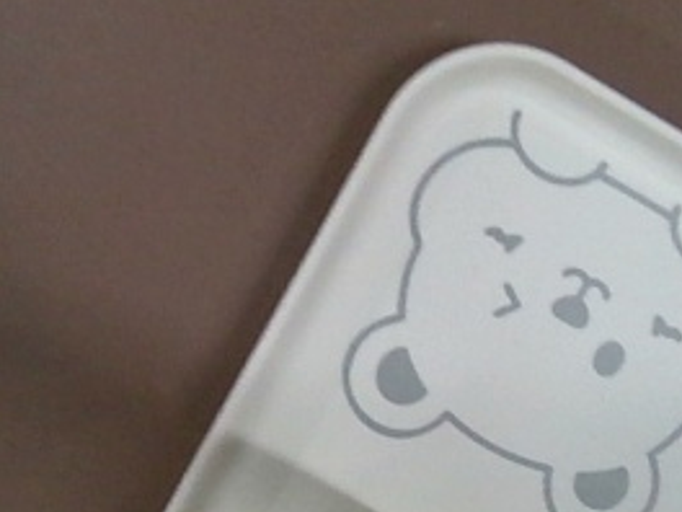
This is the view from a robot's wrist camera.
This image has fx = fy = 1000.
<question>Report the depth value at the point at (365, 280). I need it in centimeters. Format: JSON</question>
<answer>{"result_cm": 25.8}</answer>
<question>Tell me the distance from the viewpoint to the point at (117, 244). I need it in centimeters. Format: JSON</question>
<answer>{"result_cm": 25.3}</answer>
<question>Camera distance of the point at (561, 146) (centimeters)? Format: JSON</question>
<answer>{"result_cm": 26.3}</answer>
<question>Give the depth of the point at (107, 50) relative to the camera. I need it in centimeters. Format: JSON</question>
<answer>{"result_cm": 25.1}</answer>
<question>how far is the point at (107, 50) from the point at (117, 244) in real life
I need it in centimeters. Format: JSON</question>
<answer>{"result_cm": 4.9}</answer>
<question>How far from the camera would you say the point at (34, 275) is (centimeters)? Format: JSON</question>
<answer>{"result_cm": 25.1}</answer>
